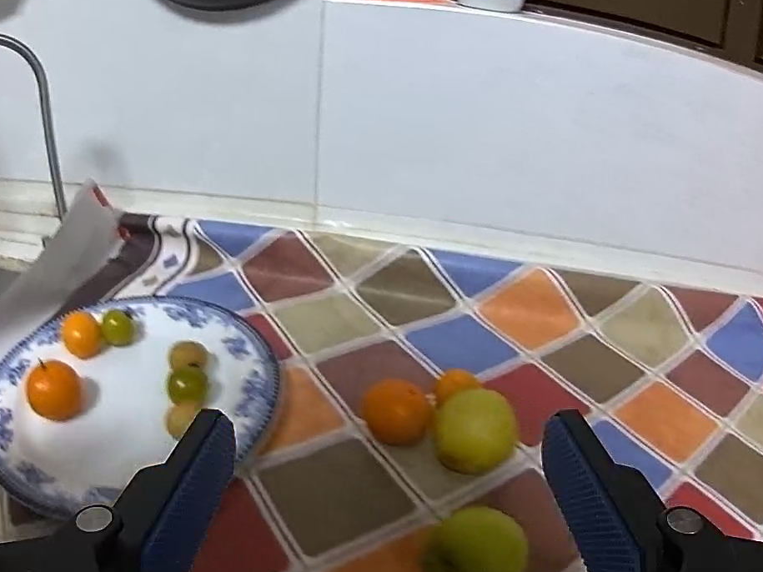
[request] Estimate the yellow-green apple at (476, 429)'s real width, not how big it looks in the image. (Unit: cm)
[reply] Looks like 5 centimetres.
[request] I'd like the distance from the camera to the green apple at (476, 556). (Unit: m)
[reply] I'd estimate 0.20 metres.
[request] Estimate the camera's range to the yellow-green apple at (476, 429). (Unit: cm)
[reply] Depth: 27 centimetres.
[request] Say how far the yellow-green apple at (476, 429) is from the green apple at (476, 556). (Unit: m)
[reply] It comes to 0.08 metres.
